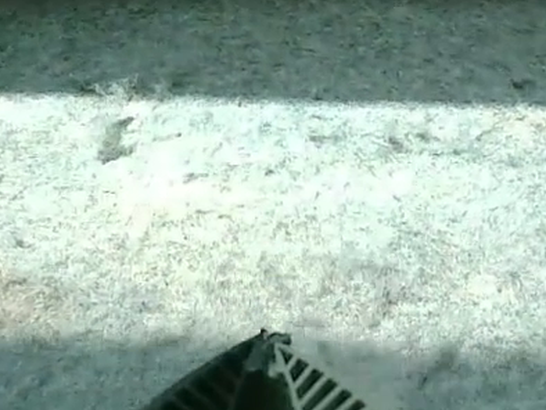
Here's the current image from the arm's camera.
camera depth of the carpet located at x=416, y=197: 24.8 centimeters
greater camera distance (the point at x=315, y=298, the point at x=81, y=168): The point at x=81, y=168
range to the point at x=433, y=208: 24.4 centimeters
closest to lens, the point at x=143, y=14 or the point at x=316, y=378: The point at x=316, y=378
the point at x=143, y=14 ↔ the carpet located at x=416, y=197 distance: 17.6 centimeters
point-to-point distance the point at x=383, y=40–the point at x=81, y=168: 16.0 centimeters
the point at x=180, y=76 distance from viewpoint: 29.9 centimeters
